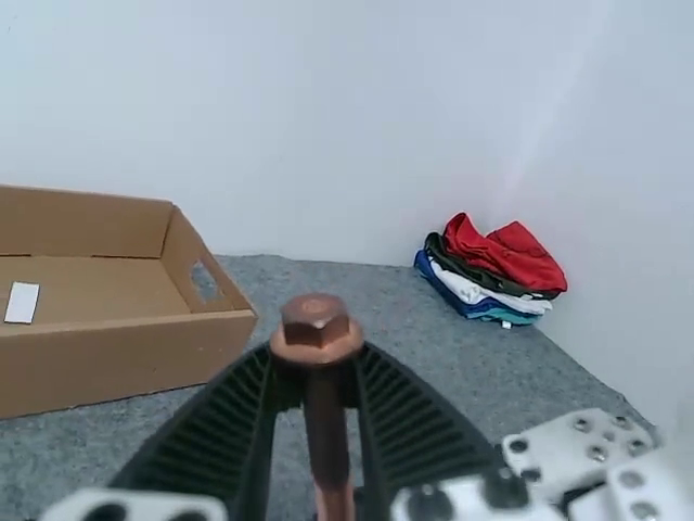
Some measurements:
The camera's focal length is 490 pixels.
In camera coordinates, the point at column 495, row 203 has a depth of 78.8 centimetres.
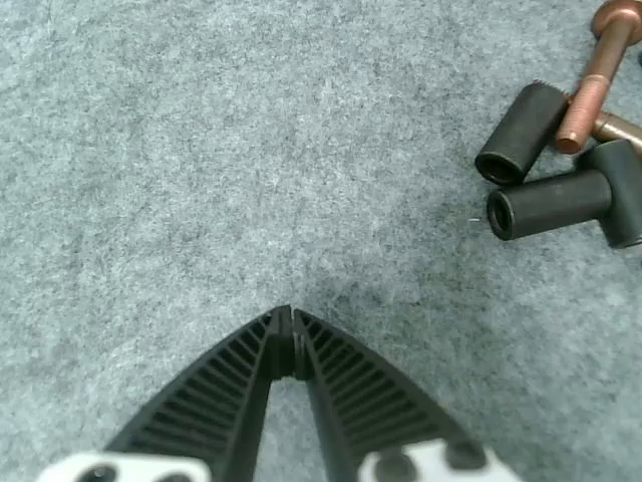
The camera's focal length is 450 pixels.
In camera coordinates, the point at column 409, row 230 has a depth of 16.4 centimetres.
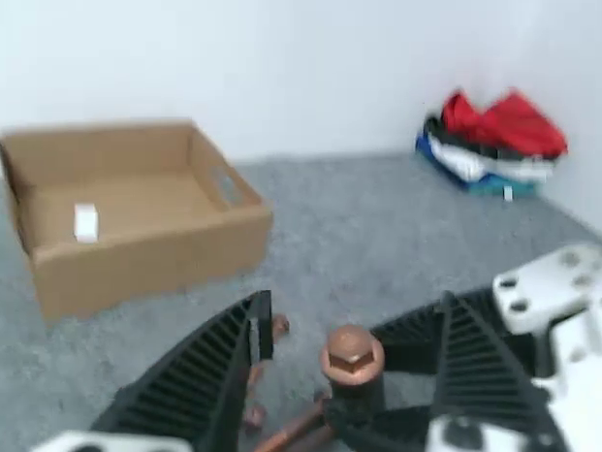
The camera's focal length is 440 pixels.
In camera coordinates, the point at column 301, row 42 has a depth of 53.4 centimetres.
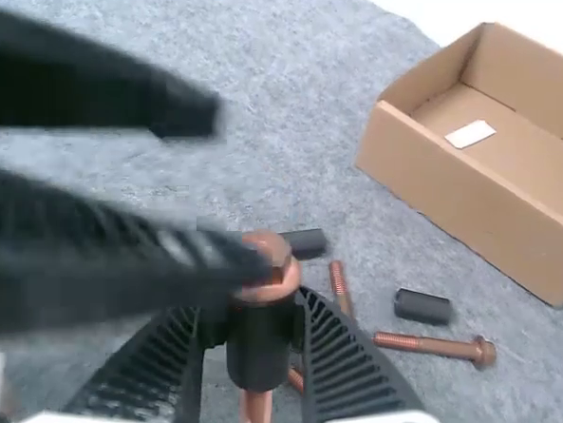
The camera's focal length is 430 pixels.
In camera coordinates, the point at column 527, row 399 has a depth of 26.5 centimetres.
